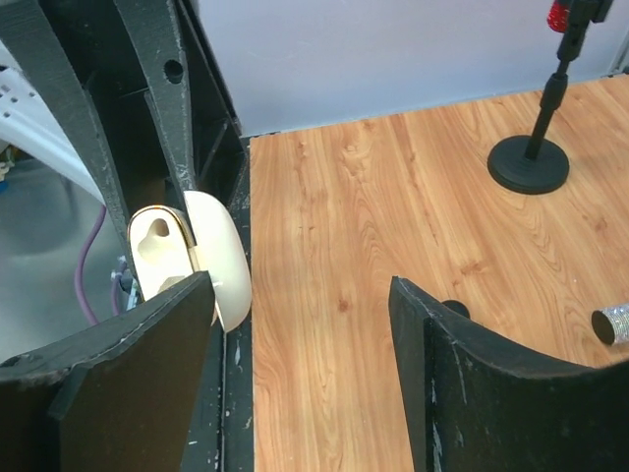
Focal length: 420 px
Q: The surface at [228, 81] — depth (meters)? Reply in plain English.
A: The camera sees the surface at [228, 81] at a depth of 0.712 meters.
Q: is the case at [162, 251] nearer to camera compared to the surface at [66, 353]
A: No
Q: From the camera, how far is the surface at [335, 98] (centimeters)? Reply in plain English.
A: The camera sees the surface at [335, 98] at a depth of 76.2 centimeters.
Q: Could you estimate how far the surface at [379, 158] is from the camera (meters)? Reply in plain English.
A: The surface at [379, 158] appears at a camera distance of 0.666 meters.
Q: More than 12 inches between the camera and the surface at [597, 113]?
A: Yes
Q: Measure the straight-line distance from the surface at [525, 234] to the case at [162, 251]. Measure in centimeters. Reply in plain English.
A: The actual distance between the surface at [525, 234] and the case at [162, 251] is close to 51.4 centimeters.
